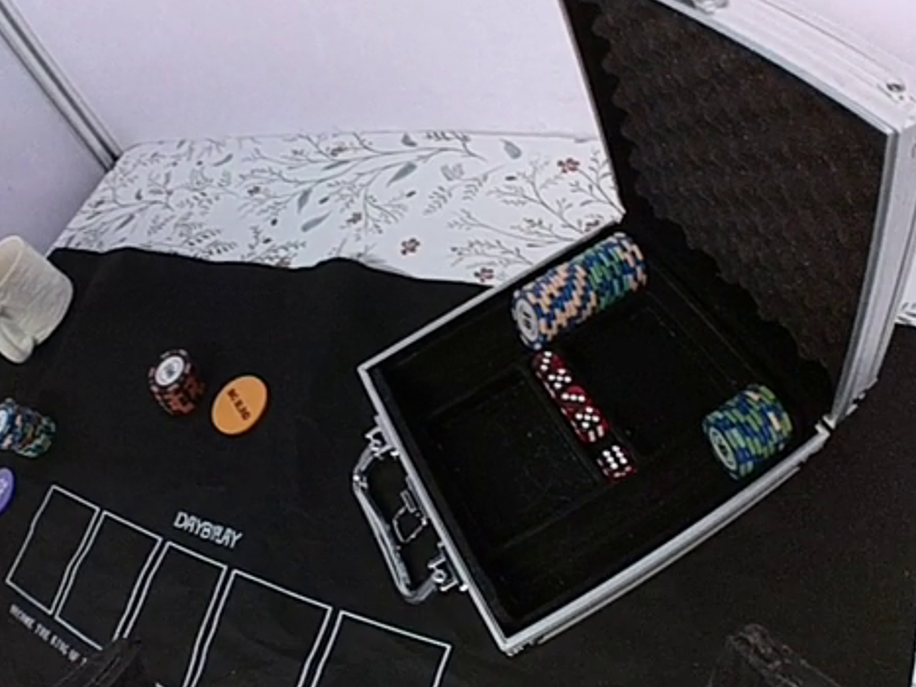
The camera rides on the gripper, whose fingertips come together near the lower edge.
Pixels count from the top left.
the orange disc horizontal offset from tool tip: left 0.140 meters
